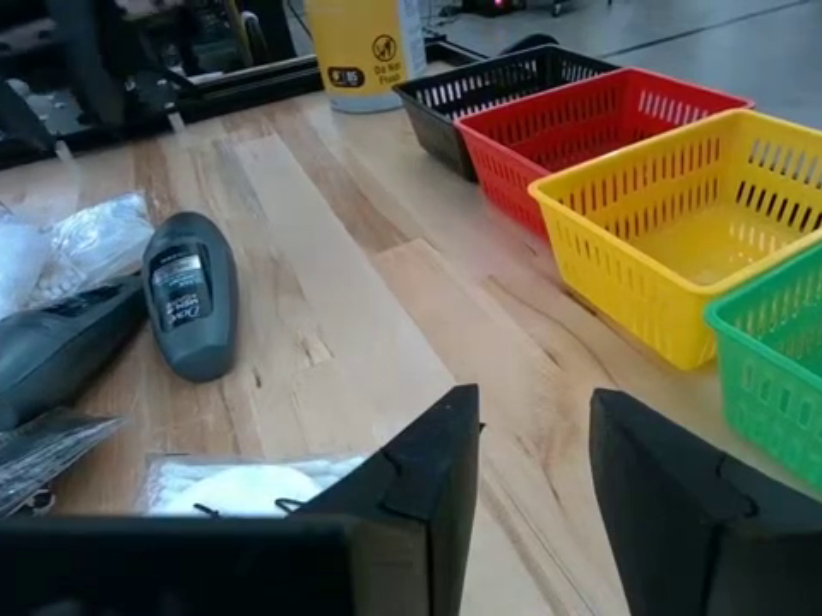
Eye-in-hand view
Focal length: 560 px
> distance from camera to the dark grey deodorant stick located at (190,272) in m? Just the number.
0.29
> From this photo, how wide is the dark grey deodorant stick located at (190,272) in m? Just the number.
0.05
